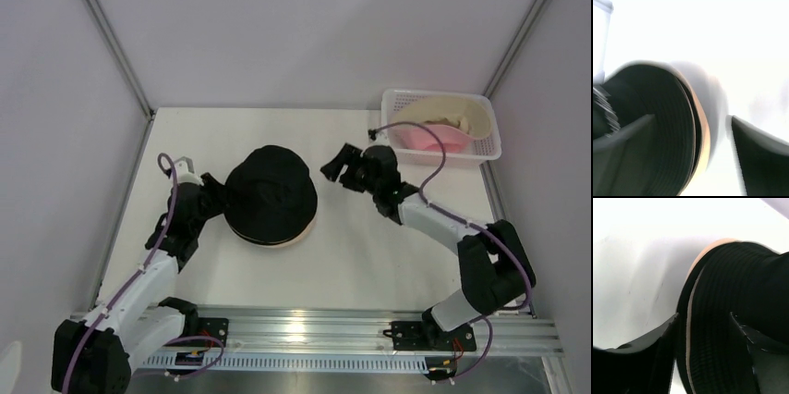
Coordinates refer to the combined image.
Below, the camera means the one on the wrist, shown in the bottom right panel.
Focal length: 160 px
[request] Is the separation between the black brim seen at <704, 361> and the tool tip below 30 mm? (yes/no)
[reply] no
